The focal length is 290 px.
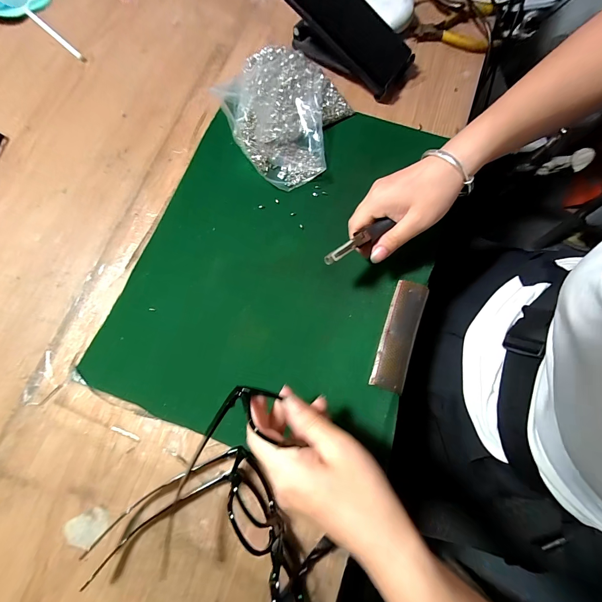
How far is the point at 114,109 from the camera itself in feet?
1.260

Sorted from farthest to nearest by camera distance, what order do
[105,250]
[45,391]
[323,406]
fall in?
[105,250] → [45,391] → [323,406]

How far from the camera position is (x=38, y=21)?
41.4 cm

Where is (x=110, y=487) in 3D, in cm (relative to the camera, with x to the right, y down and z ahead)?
(-18.3, 17.9, 28.0)

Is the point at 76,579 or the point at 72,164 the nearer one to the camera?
the point at 76,579

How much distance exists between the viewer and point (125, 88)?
39.0cm

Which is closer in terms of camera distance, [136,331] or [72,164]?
[136,331]

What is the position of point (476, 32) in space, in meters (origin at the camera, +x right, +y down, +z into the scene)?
(0.246, -0.375, 0.408)

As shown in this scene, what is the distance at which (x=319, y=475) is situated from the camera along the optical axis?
18.1cm

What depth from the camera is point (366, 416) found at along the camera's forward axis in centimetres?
29.0

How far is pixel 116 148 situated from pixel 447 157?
15.07 inches

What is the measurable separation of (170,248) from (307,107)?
0.231 meters

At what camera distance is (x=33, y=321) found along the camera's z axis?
12.47 inches

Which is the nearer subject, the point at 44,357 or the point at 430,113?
the point at 44,357

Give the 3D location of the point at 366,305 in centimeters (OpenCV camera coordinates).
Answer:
(7.2, 0.5, 32.0)

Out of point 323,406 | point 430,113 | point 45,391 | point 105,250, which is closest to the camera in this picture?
point 323,406

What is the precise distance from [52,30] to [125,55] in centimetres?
11.3

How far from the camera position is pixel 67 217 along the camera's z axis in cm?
34.4

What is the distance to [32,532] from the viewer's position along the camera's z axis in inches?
10.73

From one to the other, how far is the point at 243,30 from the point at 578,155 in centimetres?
80.1

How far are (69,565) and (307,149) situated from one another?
483mm

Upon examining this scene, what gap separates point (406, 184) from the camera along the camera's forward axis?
0.826 ft

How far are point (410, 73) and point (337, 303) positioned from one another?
0.326 metres
